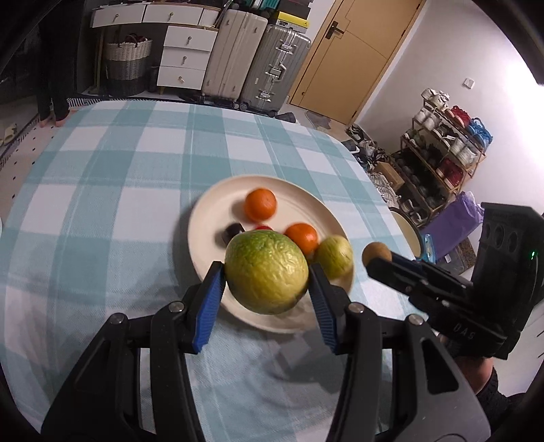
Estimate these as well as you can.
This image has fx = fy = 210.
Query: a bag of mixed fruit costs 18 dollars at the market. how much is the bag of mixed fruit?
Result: it costs 18 dollars.
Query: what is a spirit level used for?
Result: it's used to check whether a surface is perfectly horizontal or vertical.
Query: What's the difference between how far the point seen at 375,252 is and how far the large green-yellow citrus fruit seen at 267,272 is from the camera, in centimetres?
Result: Depth difference is 4.9 centimeters.
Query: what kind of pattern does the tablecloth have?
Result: it has a checked pattern of pale blue and white squares.
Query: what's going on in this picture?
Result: a black gripper with blue fingertips is over a table with a plate of mixed fruit, with suitcases, drawers and a shoe rack in the background.
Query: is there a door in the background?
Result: yes, there's a wooden door at the back of the room.
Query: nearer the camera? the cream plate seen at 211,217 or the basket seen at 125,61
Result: The cream plate is in front.
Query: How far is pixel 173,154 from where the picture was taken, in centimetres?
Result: Somewhere near 32.8 centimeters.
